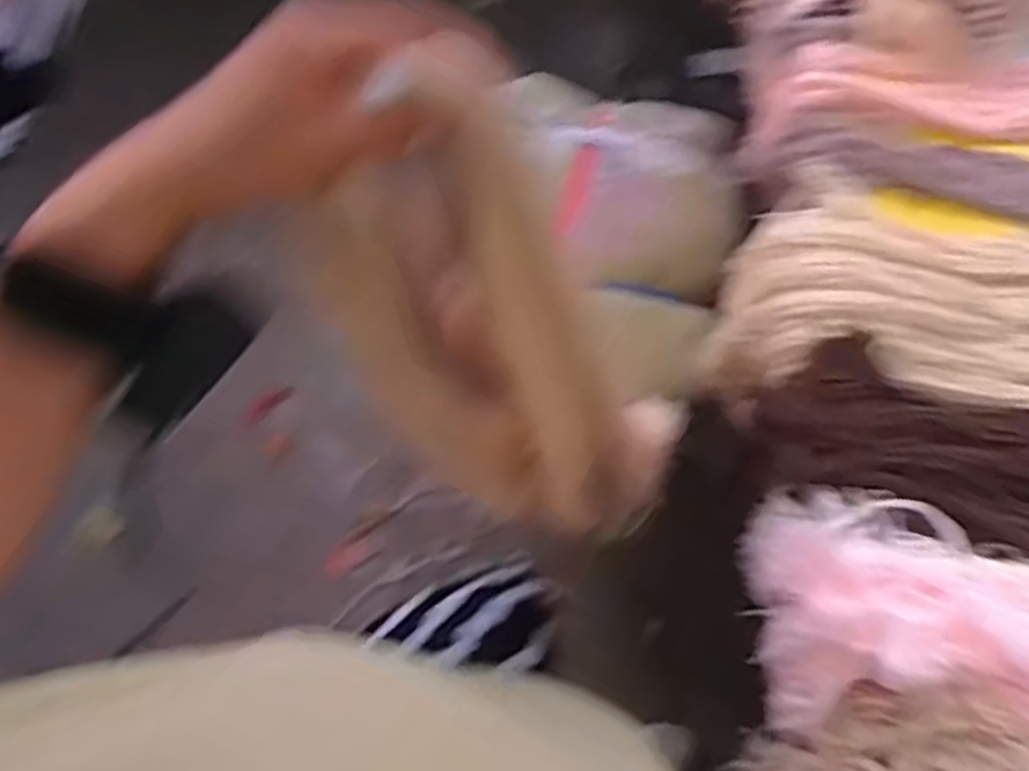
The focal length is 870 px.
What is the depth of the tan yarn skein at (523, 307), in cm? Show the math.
Edge pixels: (402, 59), (564, 535)
True span ≈ 30.0 cm
Span in the image = √((564 − 402)² + (535 − 59)²) = 503 px
Depth = focal length × true span ÷ span in the image = 870 × 30.0 ÷ 503 = 51.9 cm
